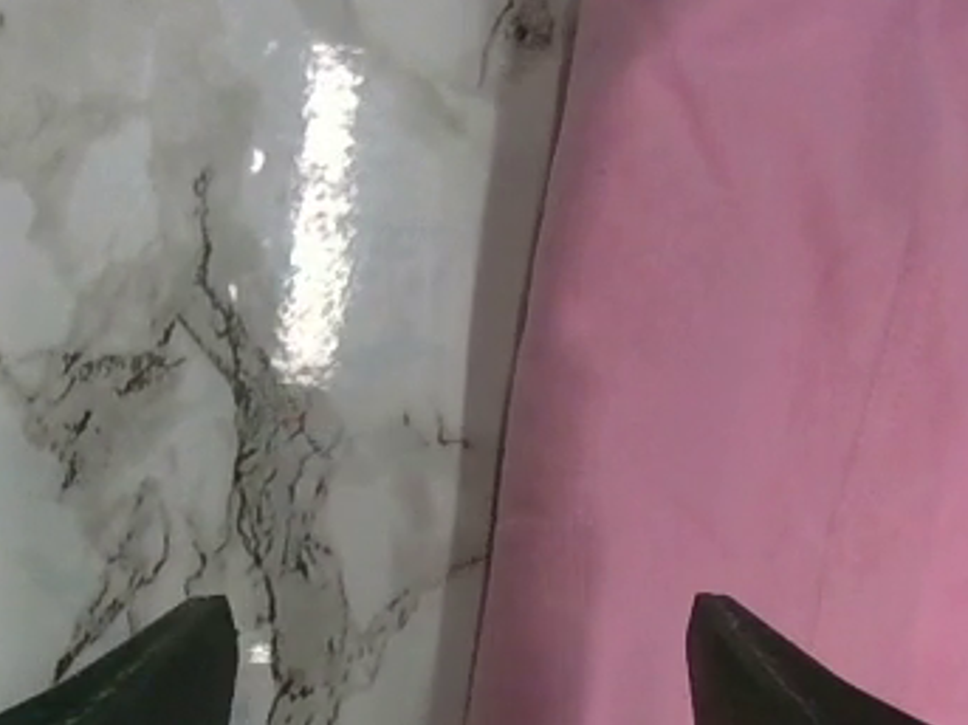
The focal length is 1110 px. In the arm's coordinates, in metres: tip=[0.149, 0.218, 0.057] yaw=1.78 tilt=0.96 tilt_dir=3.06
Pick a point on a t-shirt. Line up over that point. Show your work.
T-shirt: at (944, 218)
Going straight down, the gripper lands at: (368, 600)
Error right in the image: about 0.110 m
Error up in the image: about 0.072 m
Image right, in the arm's axes = (cos(yaw), sin(yaw)) = (cos(1.78), sin(1.78)) = (-0.208, 0.978)
Image up, in the arm's axes = (-sin(yaw), cos(yaw)) = (-0.978, -0.208)
Move = error right * image right + error up * image up = 0.110 * (-0.208, 0.978) + 0.072 * (-0.978, -0.208) = (-0.093, 0.093) m
Goal = tip + move = (0.149, 0.218) + (-0.093, 0.093) = (0.056, 0.311) m
Length of the move = sqrt((-0.093)^2 + 0.093^2) = 0.132 m
Lined up to begin with (within 0.02 m)? 0.132 >= 0.02, so no
